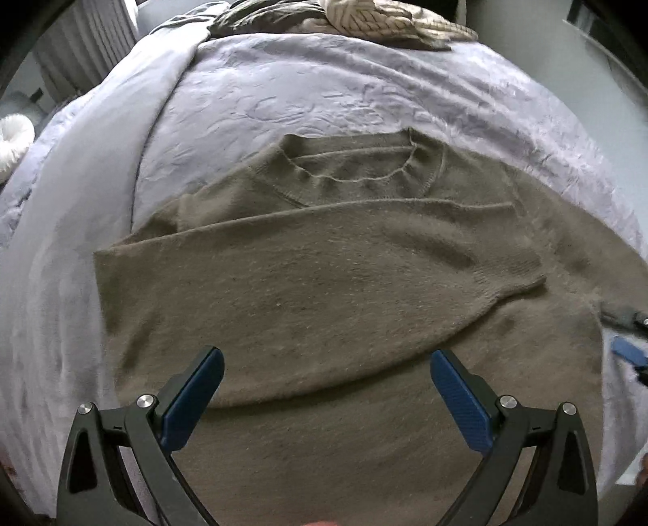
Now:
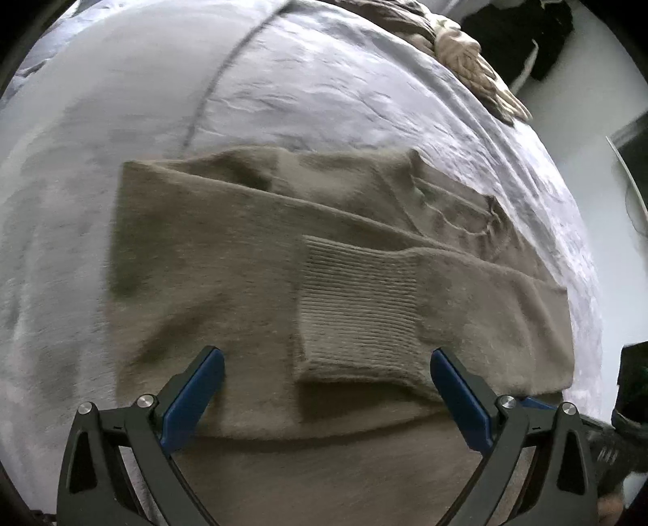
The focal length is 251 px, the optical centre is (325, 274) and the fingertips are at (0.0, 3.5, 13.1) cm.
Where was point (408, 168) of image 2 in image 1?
[281, 155]
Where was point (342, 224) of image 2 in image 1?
[220, 233]
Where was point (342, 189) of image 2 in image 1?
[223, 204]
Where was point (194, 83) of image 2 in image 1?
[126, 175]
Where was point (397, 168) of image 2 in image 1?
[268, 161]
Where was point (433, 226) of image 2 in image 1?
[322, 193]
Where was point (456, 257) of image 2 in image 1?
[331, 211]
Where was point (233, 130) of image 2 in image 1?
[157, 196]
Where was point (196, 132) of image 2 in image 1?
[135, 210]
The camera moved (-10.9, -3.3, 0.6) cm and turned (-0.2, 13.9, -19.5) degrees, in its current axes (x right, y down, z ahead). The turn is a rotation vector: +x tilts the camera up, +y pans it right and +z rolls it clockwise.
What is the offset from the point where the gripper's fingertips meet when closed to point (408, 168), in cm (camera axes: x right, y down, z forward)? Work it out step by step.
Match in image 1: (281, 155)
Lens distortion: large, but it mostly cancels out here
Corrected for the turn = (281, 155) rotated by (0.2, -13.9, 19.5) degrees = (262, 129)
Disparity in x = 262 - 408 = -146 px
Pixels from centre = 262 - 325 = -63 px
Depth = (focal length × move right - pixels from centre × move ahead) / disparity = (251 × (-10.9) - (-63) × 0.6) / (-146) = (-2735.9 - (-37.8)) / (-146) = -2698.1 / (-146) = 18.5 cm
Right of the camera ≈ 6.8 cm
Down from the camera ≈ -8.7 cm
Offset = (right, down, depth) - fingertips = (6.8, -8.7, 18.5) - (0.0, 3.5, 13.1) = (6.8, -12.2, 5.4) cm
Between the fingers? no
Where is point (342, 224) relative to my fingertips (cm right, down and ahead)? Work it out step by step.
Match in image 1: (220, 233)
Lens distortion: small
Corrected for the turn = (220, 233) rotated by (0.2, -13.9, 19.5) degrees = (164, 178)
Disparity in x = 164 - 342 = -178 px
Pixels from centre = 164 - 325 = -161 px
Depth = (focal length × move right - pixels from centre × move ahead) / disparity = (251 × (-10.9) - (-161) × 0.6) / (-178) = (-2735.9 - (-96.6)) / (-178) = -2639.3 / (-178) = 14.8 cm
Right of the camera = (x - centre x) × depth / focal length = (342 - 325) × 14.8 / 251 = 1.0 cm
Down from the camera = (y - centre y) × depth / focal length = (224 - 274) × 14.8 / 251 = -2.9 cm
Offset = (right, down, depth) - fingertips = (1.0, -2.9, 14.8) - (0.0, 3.5, 13.1) = (1.0, -6.4, 1.7) cm
Between the fingers? no
